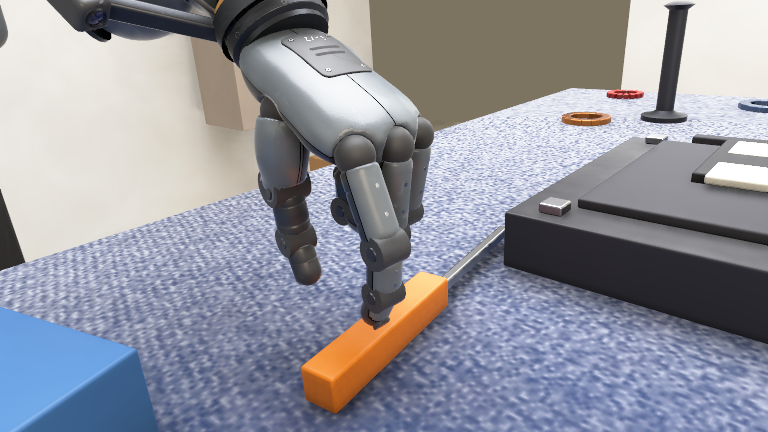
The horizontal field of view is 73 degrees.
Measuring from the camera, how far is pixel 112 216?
2.008 metres

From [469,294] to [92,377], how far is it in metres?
0.237

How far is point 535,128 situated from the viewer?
83.9 centimetres

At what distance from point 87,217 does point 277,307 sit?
1.894m

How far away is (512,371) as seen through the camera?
0.283 m

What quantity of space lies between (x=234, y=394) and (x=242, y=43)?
7.40 inches

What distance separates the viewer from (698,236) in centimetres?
32.6

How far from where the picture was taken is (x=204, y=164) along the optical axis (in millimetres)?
2250

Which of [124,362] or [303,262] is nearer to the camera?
[124,362]

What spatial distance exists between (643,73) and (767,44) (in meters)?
0.330

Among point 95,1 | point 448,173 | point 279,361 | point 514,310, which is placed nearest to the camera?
point 95,1

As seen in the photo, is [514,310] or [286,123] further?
[514,310]

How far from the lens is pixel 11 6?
164.3 cm

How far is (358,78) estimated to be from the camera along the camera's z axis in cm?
25.8

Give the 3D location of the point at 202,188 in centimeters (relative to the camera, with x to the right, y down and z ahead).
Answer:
(-79.7, -12.1, 226.7)

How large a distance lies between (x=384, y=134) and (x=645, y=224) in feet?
0.693

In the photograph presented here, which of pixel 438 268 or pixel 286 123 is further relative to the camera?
pixel 438 268

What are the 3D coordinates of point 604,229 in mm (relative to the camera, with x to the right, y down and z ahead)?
(147, 9, 344)

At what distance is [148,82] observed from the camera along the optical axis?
6.573ft

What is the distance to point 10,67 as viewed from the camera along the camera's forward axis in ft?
5.491

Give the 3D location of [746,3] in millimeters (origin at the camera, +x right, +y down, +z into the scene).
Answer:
(1021, -599, 1454)

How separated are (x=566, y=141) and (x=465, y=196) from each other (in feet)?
0.914

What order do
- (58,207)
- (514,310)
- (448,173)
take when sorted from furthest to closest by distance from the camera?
1. (58,207)
2. (448,173)
3. (514,310)
